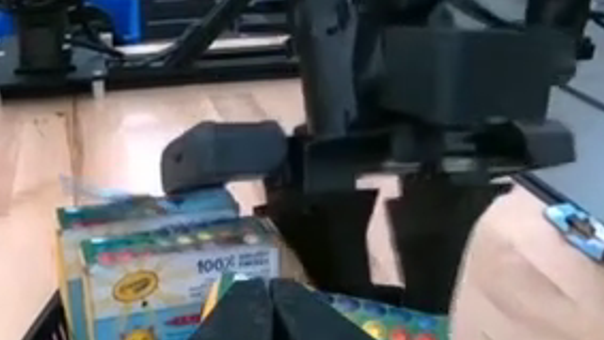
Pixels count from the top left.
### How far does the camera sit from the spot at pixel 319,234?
27.7 cm

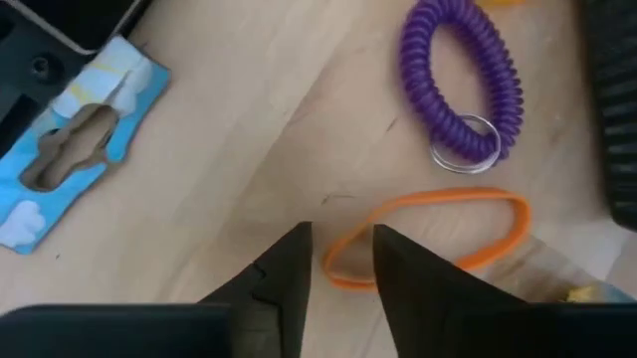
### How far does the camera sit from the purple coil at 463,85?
11.6 cm

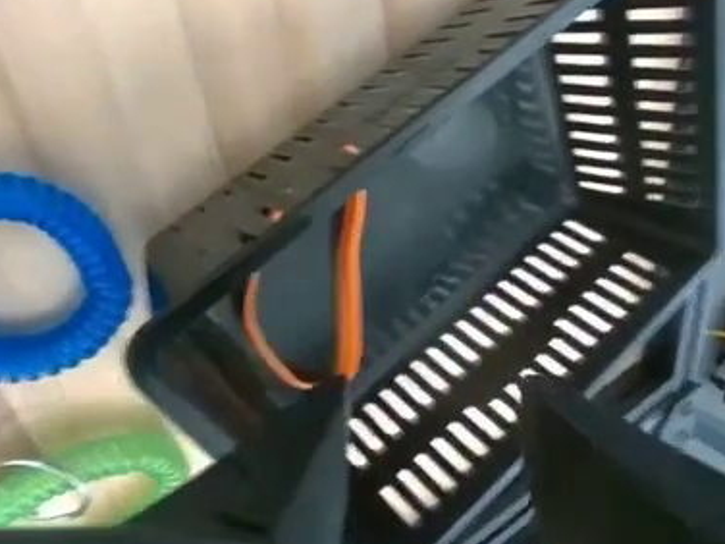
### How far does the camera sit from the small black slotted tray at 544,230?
21.8 cm

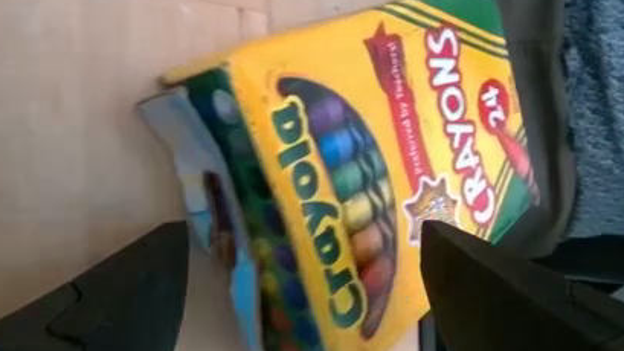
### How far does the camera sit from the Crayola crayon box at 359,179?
10.8 cm

